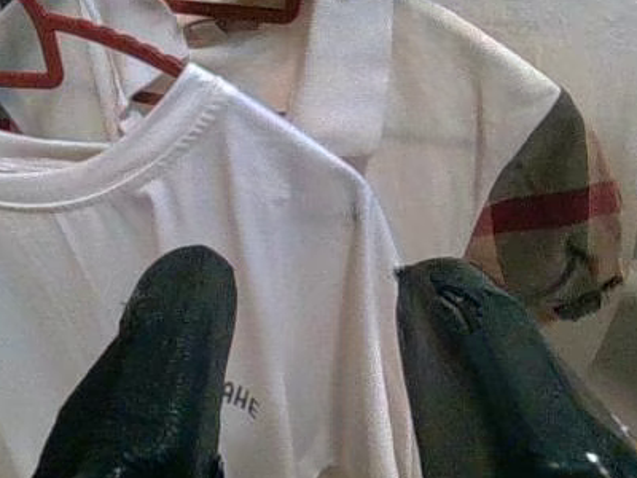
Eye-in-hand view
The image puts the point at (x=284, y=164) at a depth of 25.8 cm.
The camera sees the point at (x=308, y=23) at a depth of 30.0 cm.
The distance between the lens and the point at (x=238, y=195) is 26.8 cm.
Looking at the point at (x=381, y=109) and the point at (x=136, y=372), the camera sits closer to the point at (x=136, y=372).
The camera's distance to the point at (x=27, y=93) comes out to 31.7 cm.
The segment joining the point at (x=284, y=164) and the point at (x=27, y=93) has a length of 15.4 cm.
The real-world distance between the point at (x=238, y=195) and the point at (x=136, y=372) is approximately 20.3 cm.
